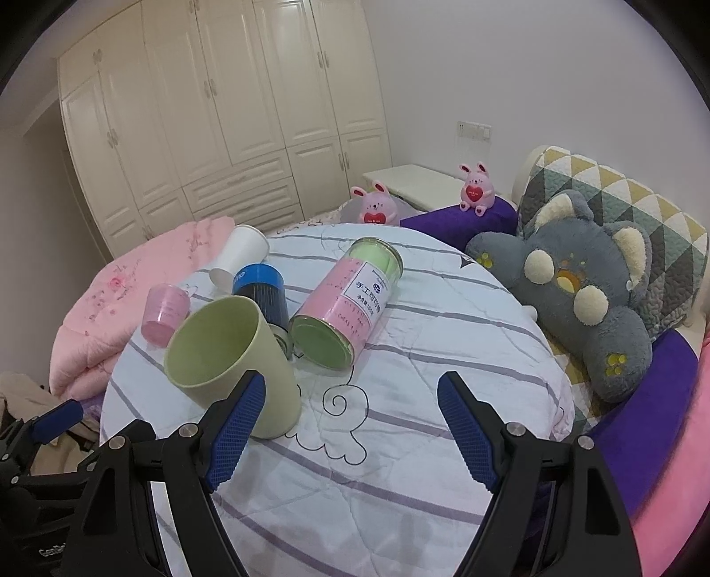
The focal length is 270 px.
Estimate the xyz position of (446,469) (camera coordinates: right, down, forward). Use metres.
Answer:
(0.067, 0.115, 0.158)

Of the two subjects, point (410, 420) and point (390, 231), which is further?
point (390, 231)

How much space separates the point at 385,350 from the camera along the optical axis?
25.2cm

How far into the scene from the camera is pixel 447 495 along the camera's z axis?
0.143 metres

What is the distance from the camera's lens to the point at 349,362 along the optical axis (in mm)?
228

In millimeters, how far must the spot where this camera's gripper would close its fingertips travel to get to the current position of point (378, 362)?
118

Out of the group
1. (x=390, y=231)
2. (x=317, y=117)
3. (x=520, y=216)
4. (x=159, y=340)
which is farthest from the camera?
(x=317, y=117)

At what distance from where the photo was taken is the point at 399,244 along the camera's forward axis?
15.47 inches

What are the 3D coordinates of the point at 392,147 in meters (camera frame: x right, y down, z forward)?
(0.315, -1.193, 1.827)

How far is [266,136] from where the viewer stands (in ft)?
5.067

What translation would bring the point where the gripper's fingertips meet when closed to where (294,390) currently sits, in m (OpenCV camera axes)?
(-0.044, 0.030, 0.071)

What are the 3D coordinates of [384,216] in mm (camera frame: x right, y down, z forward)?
(86, -220, 659)

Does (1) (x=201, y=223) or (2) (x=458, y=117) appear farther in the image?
(1) (x=201, y=223)

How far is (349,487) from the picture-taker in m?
0.162

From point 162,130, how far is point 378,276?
1.963m

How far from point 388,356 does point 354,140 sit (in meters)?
1.967

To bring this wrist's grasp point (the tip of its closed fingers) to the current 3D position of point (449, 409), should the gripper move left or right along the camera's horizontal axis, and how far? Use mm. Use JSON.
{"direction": "right", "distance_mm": 38}

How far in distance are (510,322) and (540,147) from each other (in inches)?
33.97

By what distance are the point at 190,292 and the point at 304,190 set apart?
5.512 ft

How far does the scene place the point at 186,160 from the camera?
142.3 cm

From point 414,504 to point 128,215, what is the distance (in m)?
2.249

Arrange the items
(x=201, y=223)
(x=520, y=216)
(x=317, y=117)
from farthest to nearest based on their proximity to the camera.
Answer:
(x=317, y=117), (x=201, y=223), (x=520, y=216)

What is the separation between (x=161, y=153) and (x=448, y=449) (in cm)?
209.8

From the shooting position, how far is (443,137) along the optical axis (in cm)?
126.6

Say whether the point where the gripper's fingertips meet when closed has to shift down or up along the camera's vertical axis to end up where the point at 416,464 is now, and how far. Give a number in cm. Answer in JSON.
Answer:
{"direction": "down", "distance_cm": 7.7}

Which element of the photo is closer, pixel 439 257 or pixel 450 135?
pixel 439 257

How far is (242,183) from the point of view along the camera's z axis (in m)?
1.673
